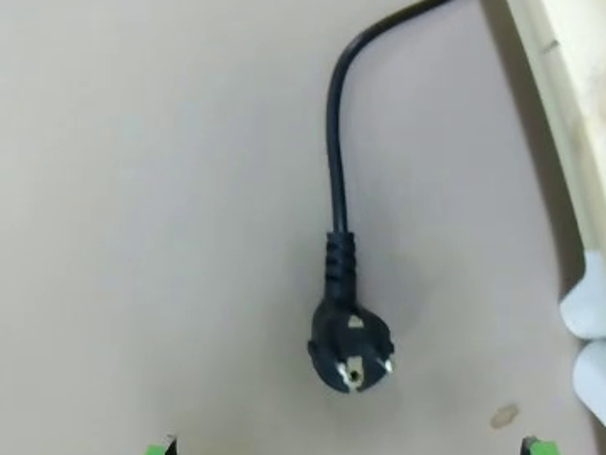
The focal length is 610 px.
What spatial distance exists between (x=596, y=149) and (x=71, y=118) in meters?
0.24

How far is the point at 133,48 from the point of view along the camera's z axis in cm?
28.8

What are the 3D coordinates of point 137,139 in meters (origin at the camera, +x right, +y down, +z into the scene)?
(-0.080, -0.043, 0.285)

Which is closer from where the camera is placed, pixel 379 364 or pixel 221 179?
pixel 379 364

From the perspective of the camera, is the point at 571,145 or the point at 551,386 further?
the point at 551,386

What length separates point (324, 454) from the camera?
0.28 metres

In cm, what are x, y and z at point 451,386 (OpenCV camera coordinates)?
(7.2, 7.6, 28.0)

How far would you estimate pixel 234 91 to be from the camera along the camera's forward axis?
0.29 meters

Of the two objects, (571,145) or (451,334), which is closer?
(571,145)

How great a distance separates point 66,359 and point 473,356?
19.8cm

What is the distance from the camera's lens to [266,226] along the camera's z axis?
11.17 inches

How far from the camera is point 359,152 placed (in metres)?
0.29

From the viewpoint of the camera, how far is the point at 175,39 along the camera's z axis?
0.29m

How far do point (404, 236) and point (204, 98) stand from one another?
0.12 meters

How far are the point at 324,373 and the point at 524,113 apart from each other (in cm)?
16.0

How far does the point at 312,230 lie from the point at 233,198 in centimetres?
4.0

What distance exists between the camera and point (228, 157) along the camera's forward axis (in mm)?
285

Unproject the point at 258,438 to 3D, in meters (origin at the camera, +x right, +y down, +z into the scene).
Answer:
(-0.022, 0.100, 0.278)

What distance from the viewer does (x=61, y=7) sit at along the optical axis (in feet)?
0.95

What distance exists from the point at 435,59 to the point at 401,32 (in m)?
0.02

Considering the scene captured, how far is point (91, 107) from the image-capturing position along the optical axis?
28.6cm
